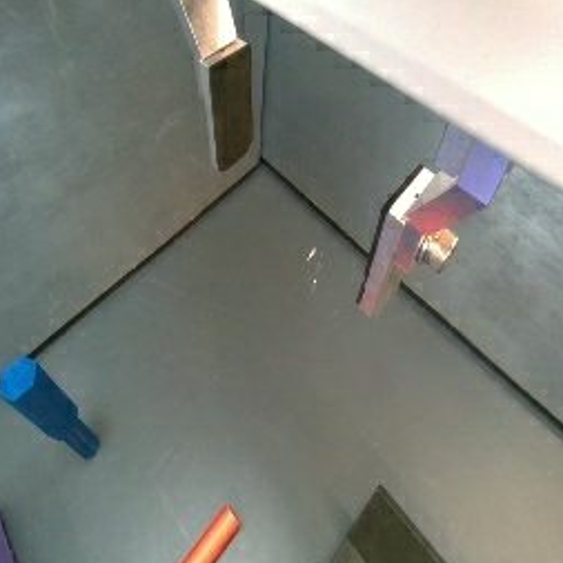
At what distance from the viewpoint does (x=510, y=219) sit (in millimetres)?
308

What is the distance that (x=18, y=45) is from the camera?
298 millimetres

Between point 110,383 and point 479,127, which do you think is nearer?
point 479,127

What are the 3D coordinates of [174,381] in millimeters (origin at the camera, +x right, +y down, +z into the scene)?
(-95, 67, 308)

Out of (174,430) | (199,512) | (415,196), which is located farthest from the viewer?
(174,430)

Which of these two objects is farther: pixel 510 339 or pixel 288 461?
pixel 510 339

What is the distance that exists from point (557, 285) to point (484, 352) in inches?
2.74

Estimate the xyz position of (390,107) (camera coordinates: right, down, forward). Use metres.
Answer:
(0.109, -0.130, 0.350)

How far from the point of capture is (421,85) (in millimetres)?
70

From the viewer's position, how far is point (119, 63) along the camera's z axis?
342 mm

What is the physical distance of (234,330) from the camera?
1.095 ft

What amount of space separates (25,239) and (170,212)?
133 millimetres

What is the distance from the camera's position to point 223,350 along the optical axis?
0.324 meters

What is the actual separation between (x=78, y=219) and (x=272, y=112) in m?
0.237

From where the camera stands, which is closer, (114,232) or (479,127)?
(479,127)

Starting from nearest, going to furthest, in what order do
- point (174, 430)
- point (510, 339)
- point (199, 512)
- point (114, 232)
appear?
point (199, 512)
point (174, 430)
point (510, 339)
point (114, 232)

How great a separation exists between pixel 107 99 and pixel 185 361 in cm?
20.8

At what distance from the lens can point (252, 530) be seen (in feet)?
0.838

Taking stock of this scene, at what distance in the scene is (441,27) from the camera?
67mm

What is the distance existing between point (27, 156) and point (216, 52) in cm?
25.8

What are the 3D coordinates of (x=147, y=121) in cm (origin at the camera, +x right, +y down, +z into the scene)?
(-13.9, -12.5, 36.0)

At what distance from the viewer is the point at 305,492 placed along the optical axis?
0.882ft

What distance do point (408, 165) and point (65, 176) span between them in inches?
12.96
